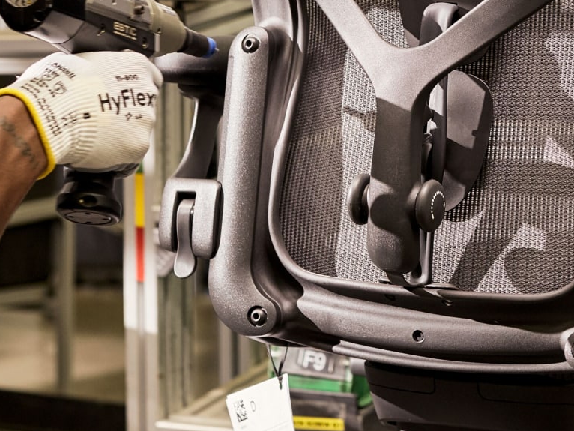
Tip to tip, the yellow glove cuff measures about 0.07 m.
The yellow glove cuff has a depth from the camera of 1.76 m.
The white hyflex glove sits 1.77 m from the camera.
